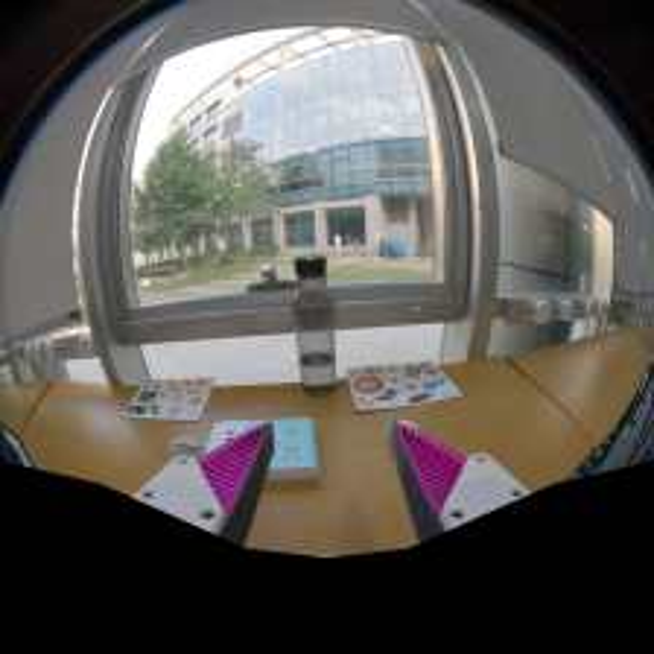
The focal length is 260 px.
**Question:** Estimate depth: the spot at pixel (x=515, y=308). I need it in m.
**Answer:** Roughly 0.585 meters from the viewpoint.

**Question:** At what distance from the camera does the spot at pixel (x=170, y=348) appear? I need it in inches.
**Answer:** It's roughly 114.6 inches from the lens.

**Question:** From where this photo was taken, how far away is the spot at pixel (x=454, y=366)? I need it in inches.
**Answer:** 21.4 inches or so.

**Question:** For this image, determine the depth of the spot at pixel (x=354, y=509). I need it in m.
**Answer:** Estimated at 0.244 meters.

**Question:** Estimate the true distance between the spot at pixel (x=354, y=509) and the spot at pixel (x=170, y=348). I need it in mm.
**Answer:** The distance is about 3395 millimeters.

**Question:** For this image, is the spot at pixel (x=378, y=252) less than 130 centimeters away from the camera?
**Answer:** yes

